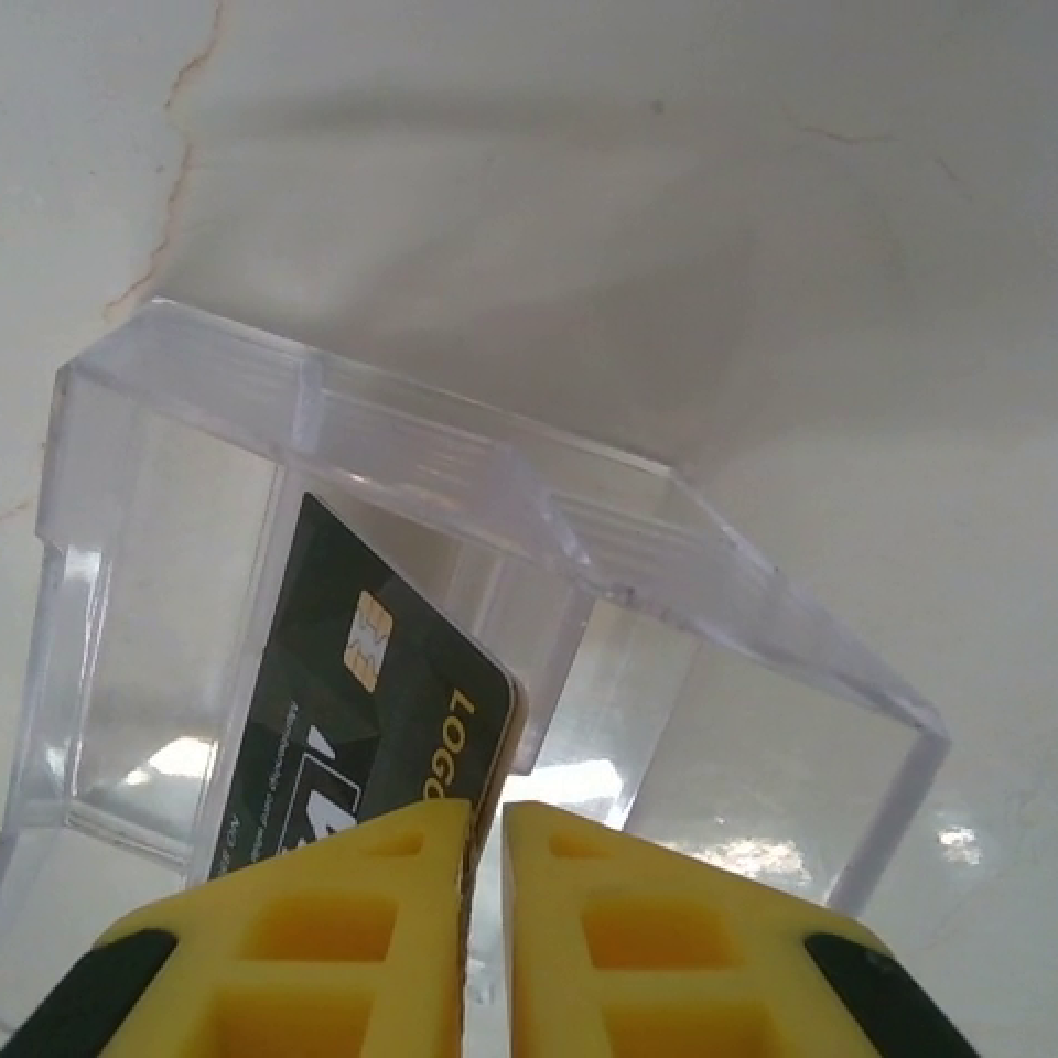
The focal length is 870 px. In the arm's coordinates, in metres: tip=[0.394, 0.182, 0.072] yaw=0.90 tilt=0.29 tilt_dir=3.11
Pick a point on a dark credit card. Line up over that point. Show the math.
Dark credit card: at (382, 710)
Spot straight below the gripper: (543, 650)
Offset right in the image ≈ -0.016 m
Offset up in the image ≈ 0.007 m (as if seen from straight overhead; perspective puts the point's pixel below the landing spot)
Image right, in the arm's axes = (cos(yaw), sin(yaw)) = (cos(0.90), sin(0.90)) = (0.622, 0.783)
Image up, in the arm's axes = (-sin(yaw), cos(yaw)) = (-0.783, 0.622)
Move = offset right × image right + offset up × image up = -0.016 × (0.622, 0.783) + 0.007 × (-0.783, 0.622) = (-0.015, -0.008) m
Goal = tip + move = (0.394, 0.182) + (-0.015, -0.008) = (0.379, 0.174) m
Length of the move = √((-0.015)² + (-0.008)²) = 0.017 m
Lined up before the move (within 0.02 m)? 0.017 < 0.02, so yes
